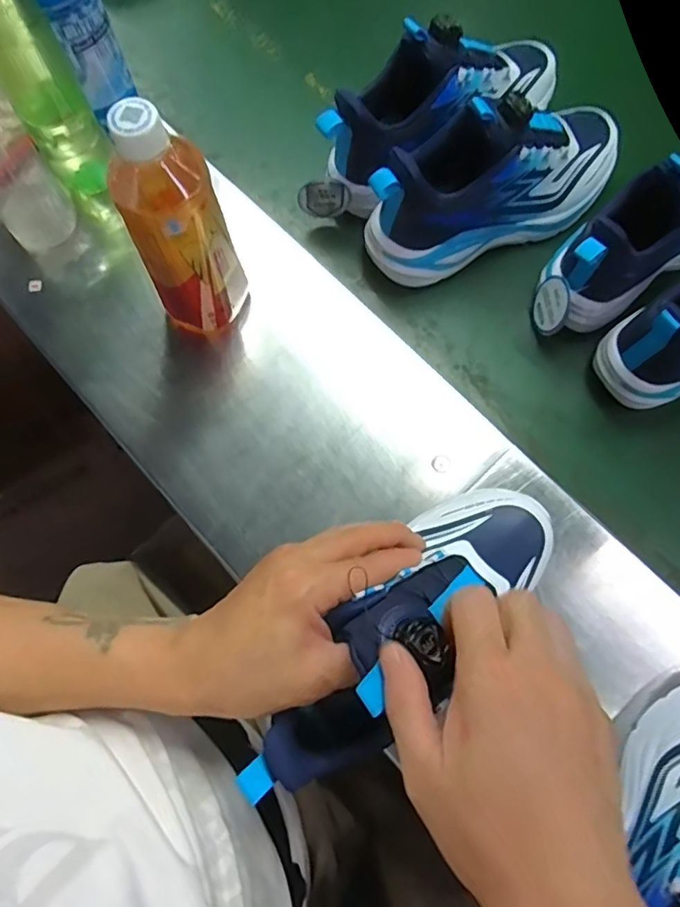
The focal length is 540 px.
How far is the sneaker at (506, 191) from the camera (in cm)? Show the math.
Edge pixels: (363, 229), (618, 127)
Real size across the view ≈ 24.3 cm
Size in the image = √((618 - 363)² + (229 - 127)²) = 275 px
Depth = focal length · real size / size in the image = 540 · 24.3 / 275 = 47.7 cm
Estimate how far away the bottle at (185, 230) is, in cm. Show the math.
Edge pixels: (120, 100), (228, 326)
Real size across the view ≈ 18.5 cm
Size in the image = √((228 - 120)² + (326 - 100)²) = 250 px
Depth = focal length · real size / size in the image = 540 · 18.5 / 250 = 40.0 cm
